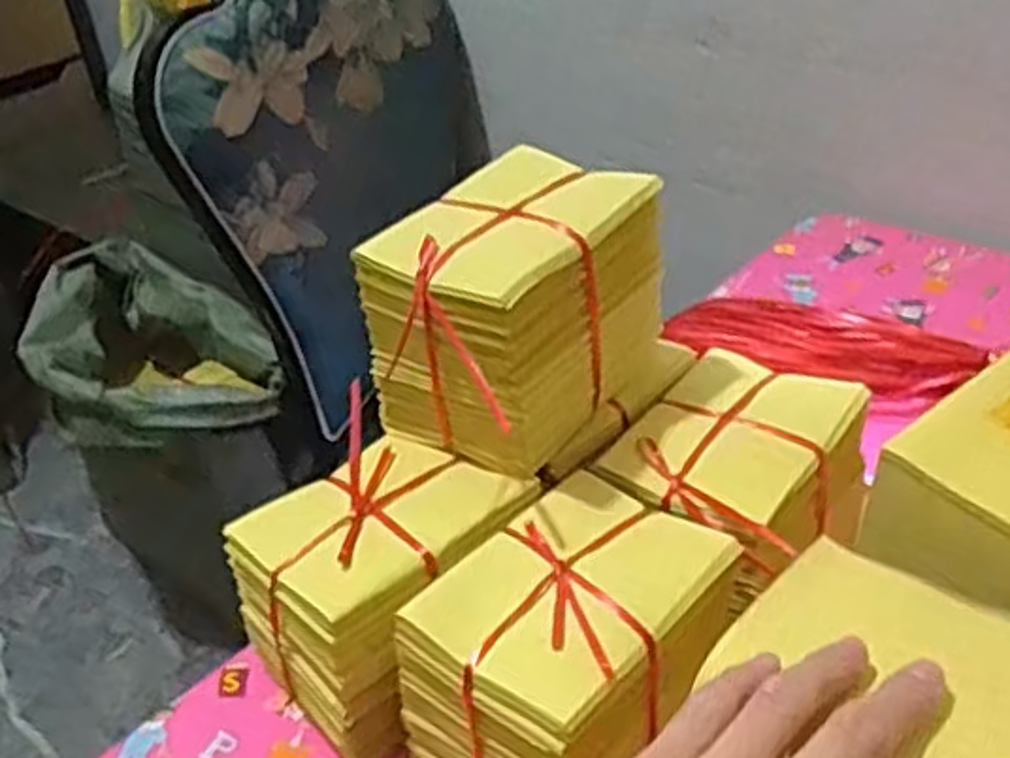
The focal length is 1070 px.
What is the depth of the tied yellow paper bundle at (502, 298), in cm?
66.9
